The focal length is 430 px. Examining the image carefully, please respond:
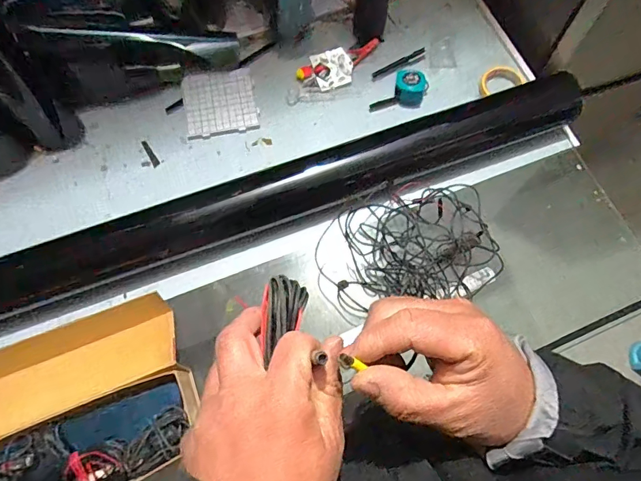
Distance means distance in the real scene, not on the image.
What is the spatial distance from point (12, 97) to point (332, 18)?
2.150ft

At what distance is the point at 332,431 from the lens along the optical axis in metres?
0.260

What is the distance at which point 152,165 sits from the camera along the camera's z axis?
0.886 m

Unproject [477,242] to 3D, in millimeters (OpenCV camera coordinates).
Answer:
(275, 4, 736)

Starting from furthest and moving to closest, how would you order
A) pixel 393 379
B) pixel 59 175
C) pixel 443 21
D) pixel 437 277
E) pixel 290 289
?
pixel 443 21, pixel 59 175, pixel 437 277, pixel 290 289, pixel 393 379

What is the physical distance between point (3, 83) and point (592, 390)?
95.2 centimetres

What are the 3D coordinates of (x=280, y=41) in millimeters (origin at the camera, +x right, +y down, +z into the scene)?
(-84, -425, 921)

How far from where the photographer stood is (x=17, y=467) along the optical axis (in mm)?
657

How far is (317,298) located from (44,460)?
0.485 m

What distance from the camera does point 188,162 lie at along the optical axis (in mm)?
890

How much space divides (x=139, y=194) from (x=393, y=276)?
0.535 m

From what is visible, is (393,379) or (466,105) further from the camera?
(466,105)

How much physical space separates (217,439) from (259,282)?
586 millimetres

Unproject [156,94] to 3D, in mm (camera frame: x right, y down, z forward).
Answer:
(-338, -302, 909)

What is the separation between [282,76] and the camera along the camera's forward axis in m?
0.923

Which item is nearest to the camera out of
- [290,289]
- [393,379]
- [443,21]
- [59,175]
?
[393,379]

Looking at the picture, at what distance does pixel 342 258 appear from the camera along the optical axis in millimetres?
808

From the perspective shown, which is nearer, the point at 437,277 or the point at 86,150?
the point at 437,277

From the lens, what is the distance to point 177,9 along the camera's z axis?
91.0 cm

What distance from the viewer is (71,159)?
2.889 ft

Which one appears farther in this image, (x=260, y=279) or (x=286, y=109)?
(x=286, y=109)

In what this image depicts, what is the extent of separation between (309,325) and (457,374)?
0.551m

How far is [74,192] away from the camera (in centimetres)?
86.7
